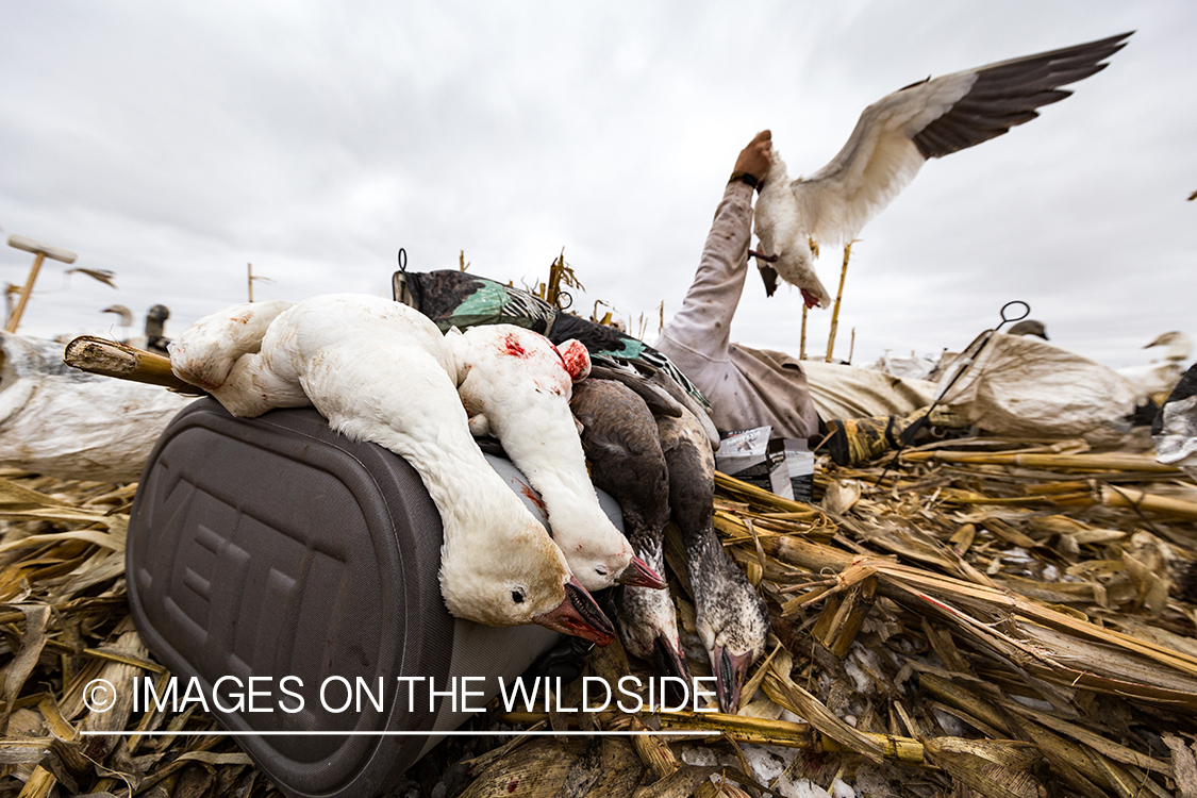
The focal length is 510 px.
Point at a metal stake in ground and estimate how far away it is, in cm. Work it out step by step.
Pixel: (956, 376)
Endpoints: (874, 483), (1020, 299)
Size in pixels = sqrt((1020 - 874)**2 + (483 - 299)**2) = 235 px
Actual size ~ 50.0 cm
Depth = focal length * actual size / size in pixels = 510 * 50.0 / 235 = 108.5 cm
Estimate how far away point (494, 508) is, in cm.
39.6
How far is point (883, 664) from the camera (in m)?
0.566
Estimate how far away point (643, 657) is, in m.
0.559
